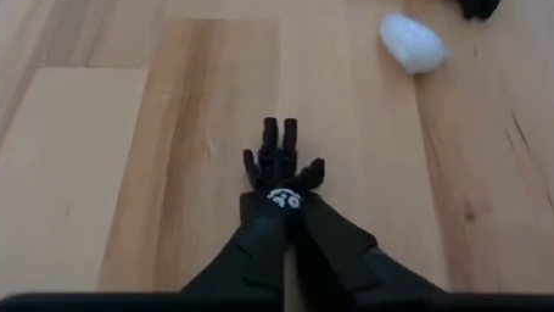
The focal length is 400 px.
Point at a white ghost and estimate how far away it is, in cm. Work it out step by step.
Location: (412, 40)
Opposite edges: (394, 56), (428, 28)
Size in pixels = √((428 − 394)² + (56 − 28)²) = 44 px
Physical size ≈ 1.4 cm
Depth = focal length × physical size / size in pixels = 400 × 1.4 / 44 = 12.7 cm
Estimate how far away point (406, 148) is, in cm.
12.3
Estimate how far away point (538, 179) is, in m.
0.12
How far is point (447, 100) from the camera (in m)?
0.13
